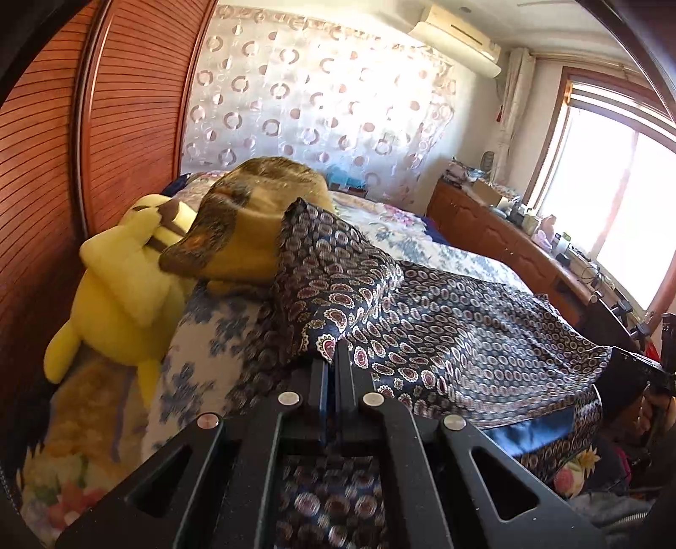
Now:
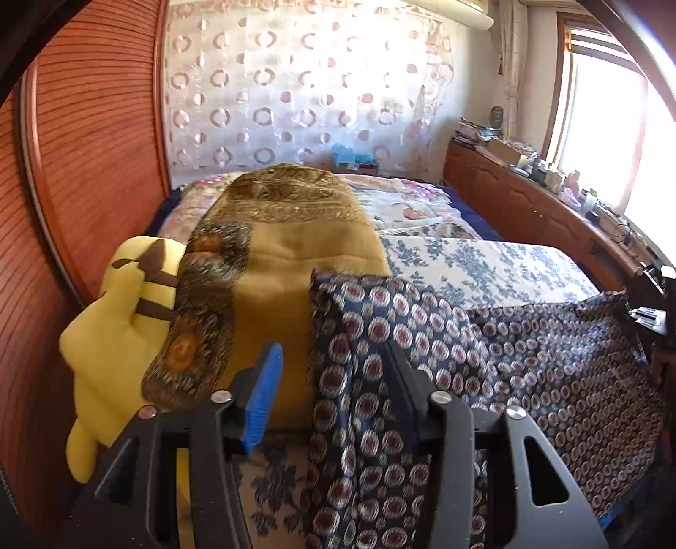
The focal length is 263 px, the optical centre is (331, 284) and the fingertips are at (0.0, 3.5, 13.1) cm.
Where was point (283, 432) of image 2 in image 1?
[250, 283]
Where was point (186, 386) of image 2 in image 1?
[194, 253]
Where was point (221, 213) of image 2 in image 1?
[234, 178]
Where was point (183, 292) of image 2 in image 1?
[204, 212]
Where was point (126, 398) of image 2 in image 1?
[130, 292]
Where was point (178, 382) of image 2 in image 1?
[189, 252]
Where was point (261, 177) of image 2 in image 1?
[265, 162]
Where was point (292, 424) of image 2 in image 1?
[259, 280]
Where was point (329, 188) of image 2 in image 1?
[310, 178]
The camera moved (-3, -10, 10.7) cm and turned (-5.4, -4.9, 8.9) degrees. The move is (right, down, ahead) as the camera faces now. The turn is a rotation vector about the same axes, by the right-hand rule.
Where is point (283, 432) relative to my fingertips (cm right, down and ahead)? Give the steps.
Same point in image 1: (250, 283)
Lens distortion: too large to triangulate
Depth ≈ 13.8 cm
Right of the camera ≈ -2.9 cm
Down from the camera ≈ 8.9 cm
Offset = (right, down, depth) - fingertips = (-2.9, 8.9, 13.8) - (0.0, 3.5, 13.1) = (-2.9, 5.4, 0.7) cm
Between the fingers? no
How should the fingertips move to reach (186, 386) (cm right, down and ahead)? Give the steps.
Same point in image 1: (194, 253)
Lens distortion: too large to triangulate
Depth ≈ 14.3 cm
Right of the camera ≈ -9.4 cm
Down from the camera ≈ 6.7 cm
Offset = (right, down, depth) - fingertips = (-9.4, 6.7, 14.3) - (0.0, 3.5, 13.1) = (-9.4, 3.2, 1.2) cm
Between the fingers? no
